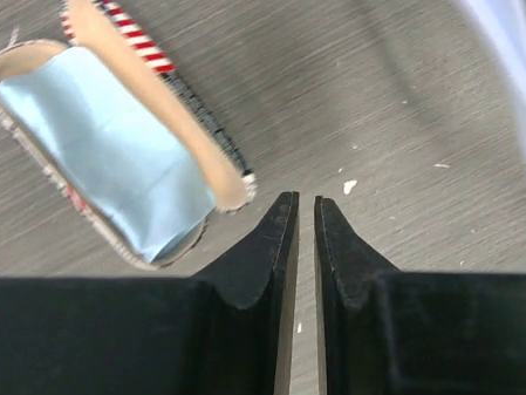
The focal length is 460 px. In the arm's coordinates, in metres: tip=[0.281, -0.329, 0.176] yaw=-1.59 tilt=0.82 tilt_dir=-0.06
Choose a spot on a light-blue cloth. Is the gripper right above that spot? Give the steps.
Light-blue cloth: at (111, 147)
Going straight down, the gripper lands at: (295, 162)
Error right in the picture ≈ -0.114 m
Error up in the picture ≈ 0.010 m
Picture right, in the arm's axes = (cos(yaw), sin(yaw)) = (cos(-1.59), sin(-1.59)) = (-0.019, -1.000)
Picture up, in the arm's axes = (-sin(yaw), cos(yaw)) = (1.000, -0.019)
Move = error right × picture right + error up × picture up = -0.114 × (-0.019, -1.000) + 0.010 × (1.000, -0.019) = (0.012, 0.114) m
New position = tip + move = (0.281, -0.329) + (0.012, 0.114) = (0.293, -0.215) m
Distance to move = √(0.012² + 0.114²) = 0.115 m
Lined up (within 0.02 m)? 0.115 ≥ 0.02, so no
